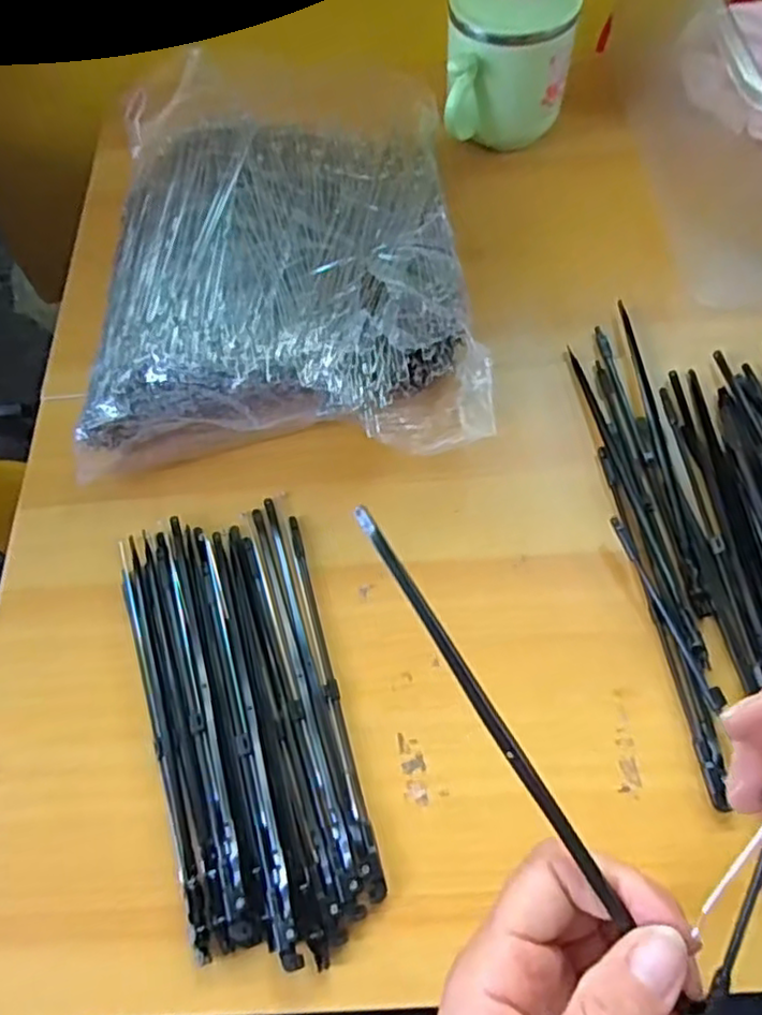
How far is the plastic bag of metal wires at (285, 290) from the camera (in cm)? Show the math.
Opposite edges: (199, 47), (199, 455)
True span ~ 23.6 cm
Apparent span = 455 - 47 = 408 px
Focal length ~ 700 px
Distance from the camera = focal length * true span / apparent span = 700 * 23.6 / 408 = 40.5 cm
